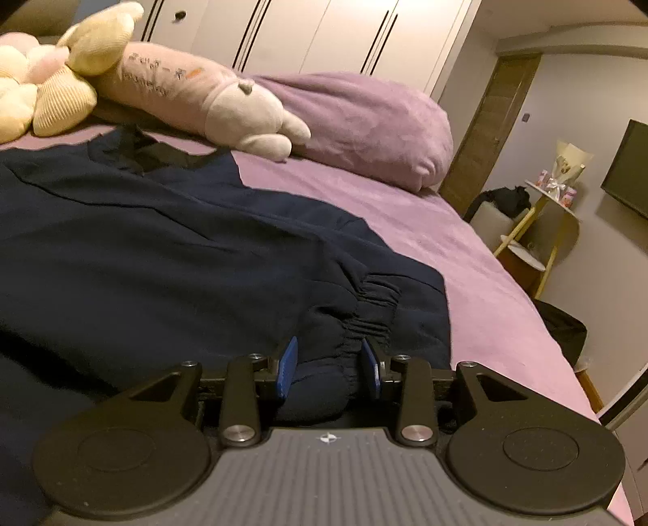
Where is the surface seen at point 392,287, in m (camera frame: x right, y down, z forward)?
(0.040, 0.008, 0.183)

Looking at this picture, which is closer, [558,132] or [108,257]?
[108,257]

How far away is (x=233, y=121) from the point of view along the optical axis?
456 mm

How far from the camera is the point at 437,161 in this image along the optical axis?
637 mm

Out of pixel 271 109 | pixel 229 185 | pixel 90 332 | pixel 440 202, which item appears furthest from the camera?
pixel 440 202

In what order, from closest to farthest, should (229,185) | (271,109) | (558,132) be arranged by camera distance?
(229,185) → (271,109) → (558,132)

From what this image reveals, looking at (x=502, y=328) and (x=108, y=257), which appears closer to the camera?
(x=108, y=257)

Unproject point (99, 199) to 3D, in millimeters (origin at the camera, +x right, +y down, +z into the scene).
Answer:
(-137, -44, 138)

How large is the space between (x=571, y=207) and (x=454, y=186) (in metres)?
1.834

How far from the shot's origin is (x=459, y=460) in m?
0.045

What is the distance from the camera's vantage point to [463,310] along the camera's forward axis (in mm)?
283

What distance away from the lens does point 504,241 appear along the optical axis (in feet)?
5.343

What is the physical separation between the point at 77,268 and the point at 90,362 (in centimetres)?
5.2

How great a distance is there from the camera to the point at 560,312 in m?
1.284

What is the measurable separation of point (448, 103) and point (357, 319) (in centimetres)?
378.7

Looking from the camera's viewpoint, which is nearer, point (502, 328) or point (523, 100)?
point (502, 328)

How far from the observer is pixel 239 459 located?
4.8cm

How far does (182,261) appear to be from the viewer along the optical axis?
14.2 cm

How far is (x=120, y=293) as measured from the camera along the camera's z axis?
0.116 m

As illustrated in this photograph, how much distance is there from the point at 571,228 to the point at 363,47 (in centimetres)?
177.8

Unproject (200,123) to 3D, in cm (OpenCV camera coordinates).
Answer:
(-22.9, -27.1, 46.1)

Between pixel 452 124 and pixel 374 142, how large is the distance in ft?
10.826

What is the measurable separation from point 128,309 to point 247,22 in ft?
6.946
